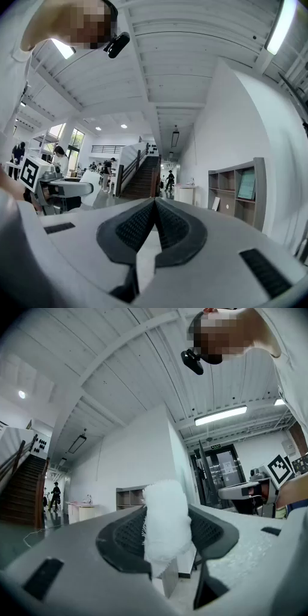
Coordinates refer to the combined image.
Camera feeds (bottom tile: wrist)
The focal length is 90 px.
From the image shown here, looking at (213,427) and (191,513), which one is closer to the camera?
(191,513)

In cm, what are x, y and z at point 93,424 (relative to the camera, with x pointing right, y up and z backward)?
(-160.7, 96.6, -210.8)

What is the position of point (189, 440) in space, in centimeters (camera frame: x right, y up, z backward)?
(114.5, 72.9, -278.5)

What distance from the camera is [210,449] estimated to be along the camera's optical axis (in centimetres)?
330.0

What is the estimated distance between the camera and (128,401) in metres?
1.638

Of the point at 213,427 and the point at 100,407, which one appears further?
the point at 213,427

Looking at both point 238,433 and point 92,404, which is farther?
point 238,433

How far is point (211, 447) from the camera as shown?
262.8 centimetres

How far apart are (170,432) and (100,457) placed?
6.355 ft

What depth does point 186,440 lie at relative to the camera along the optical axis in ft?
9.294

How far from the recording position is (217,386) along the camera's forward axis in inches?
47.25

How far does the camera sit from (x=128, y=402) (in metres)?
1.650

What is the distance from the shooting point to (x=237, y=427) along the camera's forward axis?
1.980 m

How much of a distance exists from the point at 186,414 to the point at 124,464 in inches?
72.19

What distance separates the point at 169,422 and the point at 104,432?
1.948m

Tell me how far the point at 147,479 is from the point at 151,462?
10.48 inches

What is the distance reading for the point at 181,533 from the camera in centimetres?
7.6
